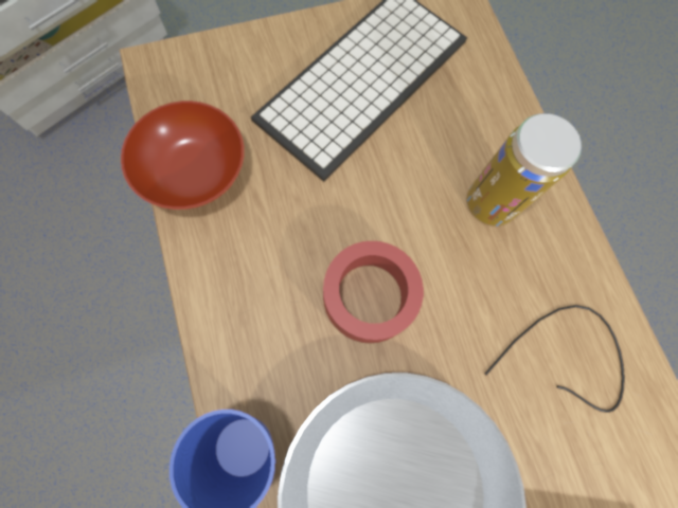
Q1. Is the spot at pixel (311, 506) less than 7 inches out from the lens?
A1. No.

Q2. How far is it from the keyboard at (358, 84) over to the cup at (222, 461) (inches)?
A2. About 19.2 inches.

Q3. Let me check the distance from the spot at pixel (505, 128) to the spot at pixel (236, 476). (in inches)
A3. About 21.3 inches.

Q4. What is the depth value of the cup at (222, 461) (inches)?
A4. About 18.2 inches.

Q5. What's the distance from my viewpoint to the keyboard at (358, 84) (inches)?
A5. About 23.1 inches.

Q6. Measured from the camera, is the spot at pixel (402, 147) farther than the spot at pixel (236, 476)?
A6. Yes.

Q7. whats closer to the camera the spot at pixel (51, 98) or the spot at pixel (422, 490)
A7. The spot at pixel (422, 490).

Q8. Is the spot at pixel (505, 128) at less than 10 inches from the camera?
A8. No.

